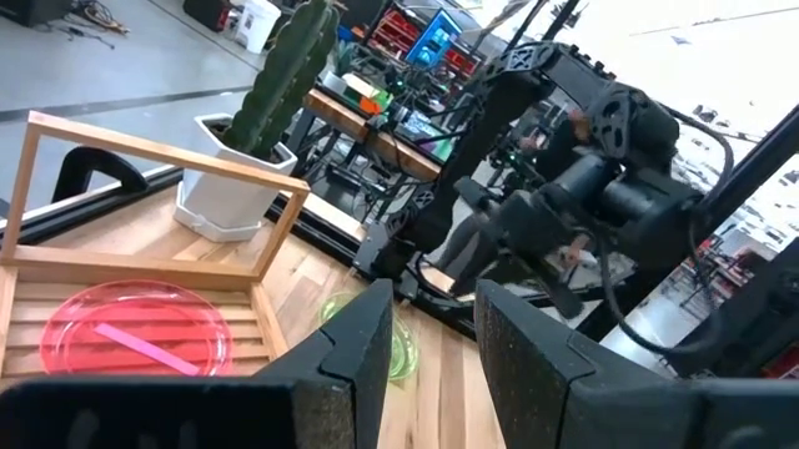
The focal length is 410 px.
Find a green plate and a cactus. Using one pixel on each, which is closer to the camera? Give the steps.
Green plate: at (403, 366), depth ≈ 58.4 cm
Cactus: at (295, 62), depth ≈ 52.0 cm
Depths: 52.0 < 58.4
Answer: cactus
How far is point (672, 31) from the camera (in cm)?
435.1
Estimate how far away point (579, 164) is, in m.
0.407
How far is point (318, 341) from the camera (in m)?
0.070
